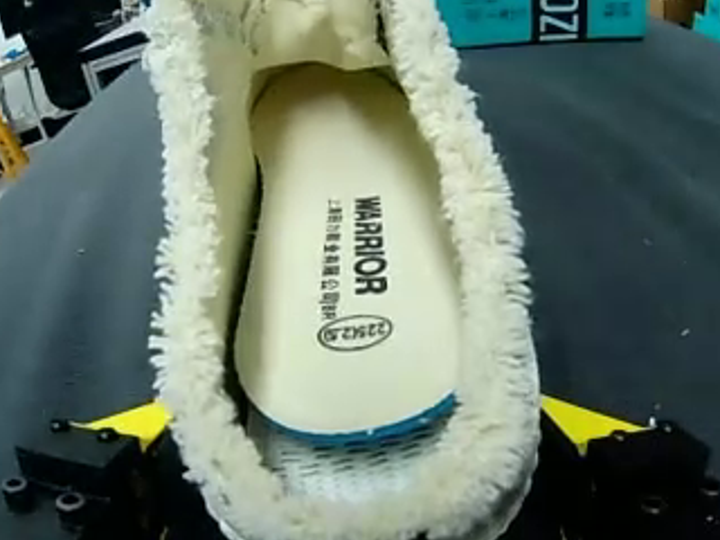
- whats closer to the camera the spot at pixel x=151, y=302 or the cream insole at pixel x=349, y=250
- The cream insole at pixel x=349, y=250
- Which of the spot at pixel x=70, y=291 or the spot at pixel x=714, y=239 is the shorter distance from the camera?
- The spot at pixel x=714, y=239
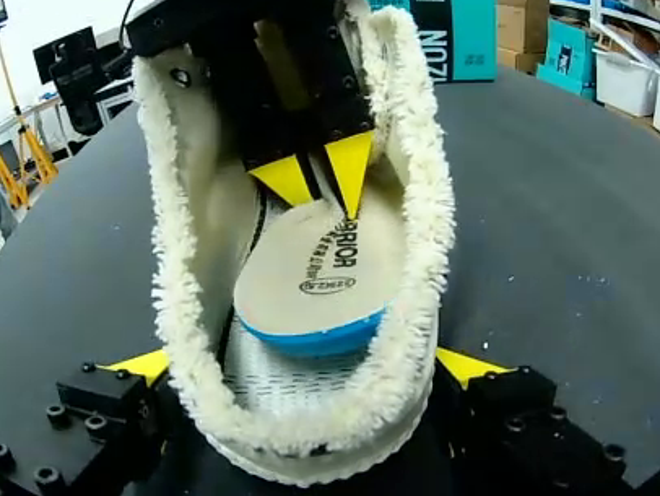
- whats closer to the camera the insole at pixel x=312, y=270 or the spot at pixel x=62, y=64
- The insole at pixel x=312, y=270
- Which of the spot at pixel x=234, y=197 or the spot at pixel x=182, y=343 is the shorter distance from the camera?
- The spot at pixel x=182, y=343
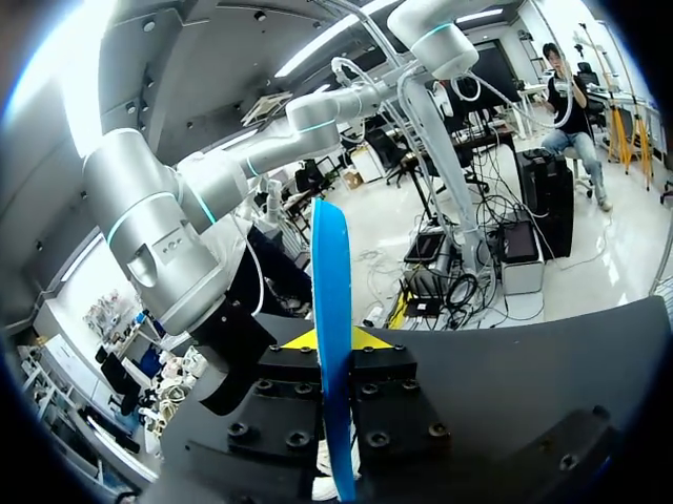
- whats closer to the camera the spot at pixel x=297, y=337 or the blue insole at pixel x=327, y=316
- The blue insole at pixel x=327, y=316
- Which of the spot at pixel x=343, y=287 or the spot at pixel x=468, y=294 is the shorter distance from the camera?
- The spot at pixel x=343, y=287
